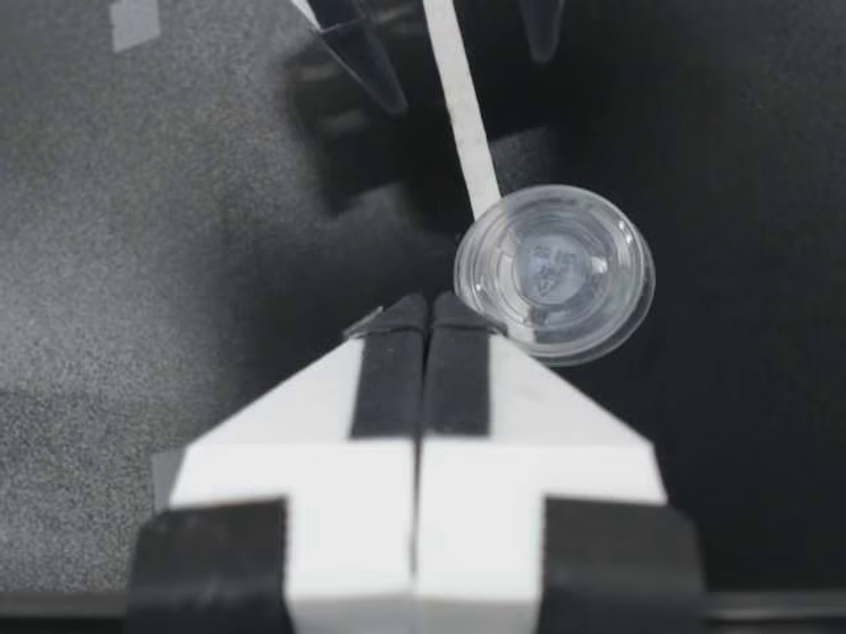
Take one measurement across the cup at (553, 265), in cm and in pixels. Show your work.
Actual span ≈ 5.0 cm
Endpoints: (486, 213), (636, 330)
Span in pixels = √((636 − 486)² + (330 − 213)²) = 190 px
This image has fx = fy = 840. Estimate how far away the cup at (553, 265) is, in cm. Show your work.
Distance = focal length × actual span ÷ span in pixels = 840 × 5.0 ÷ 190 = 22.1 cm
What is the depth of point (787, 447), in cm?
20.9
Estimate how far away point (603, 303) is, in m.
0.21
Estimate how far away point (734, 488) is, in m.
0.21
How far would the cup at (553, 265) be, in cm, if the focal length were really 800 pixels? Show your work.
Distance = focal length × actual span ÷ span in pixels = 800 × 5.0 ÷ 190 = 21.1 cm
